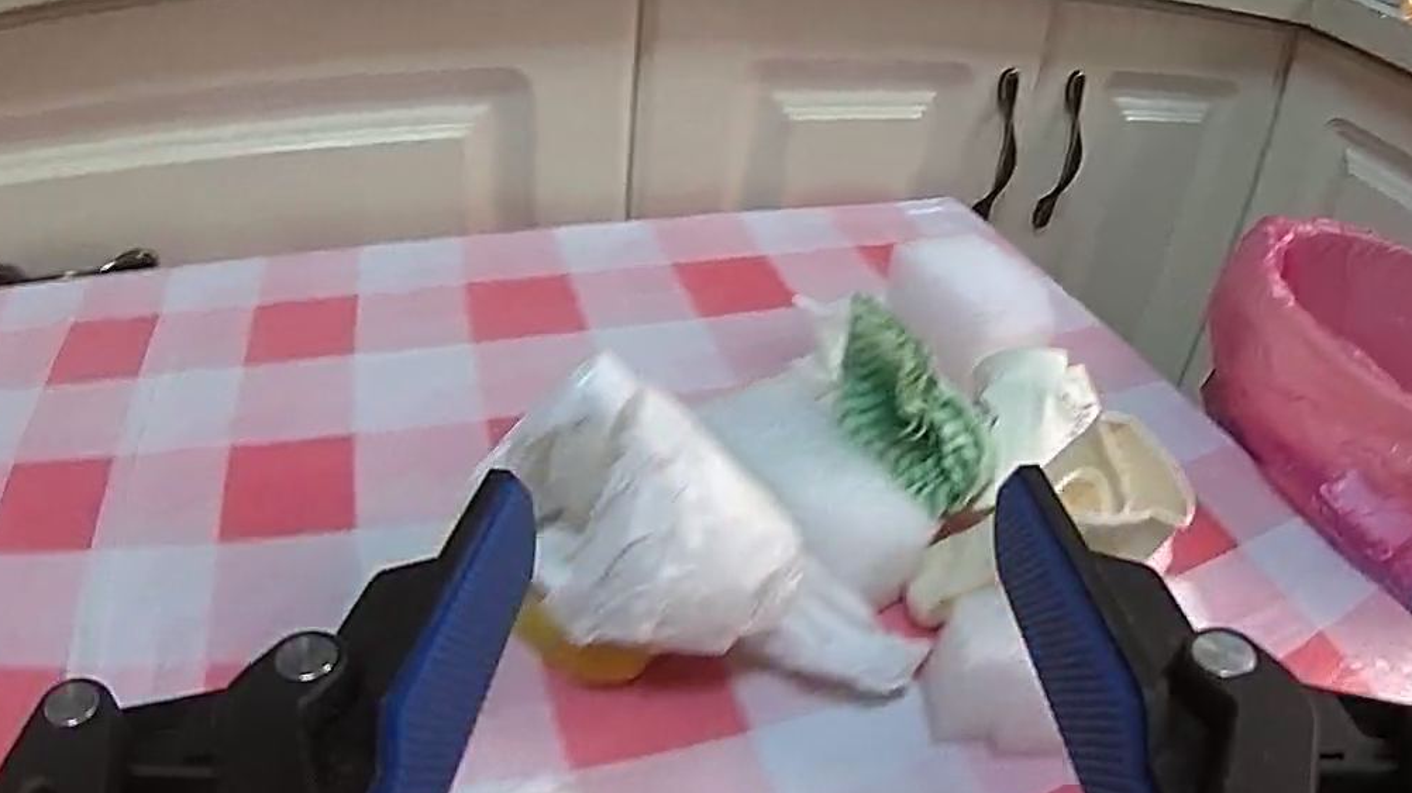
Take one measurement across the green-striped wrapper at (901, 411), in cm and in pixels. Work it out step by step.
Physical span ≈ 3.7 cm
Opposite edges: (862, 452), (938, 373)
Apparent span = √((938 − 862)² + (452 − 373)²) = 110 px
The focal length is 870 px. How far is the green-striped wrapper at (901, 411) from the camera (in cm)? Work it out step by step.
Distance from the camera = focal length × physical span ÷ apparent span = 870 × 3.7 ÷ 110 = 29.3 cm
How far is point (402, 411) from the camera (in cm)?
34.5
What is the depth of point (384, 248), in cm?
45.9
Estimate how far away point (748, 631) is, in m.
0.23
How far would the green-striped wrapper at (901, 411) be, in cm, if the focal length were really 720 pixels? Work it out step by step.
Distance from the camera = focal length × physical span ÷ apparent span = 720 × 3.7 ÷ 110 = 24.2 cm
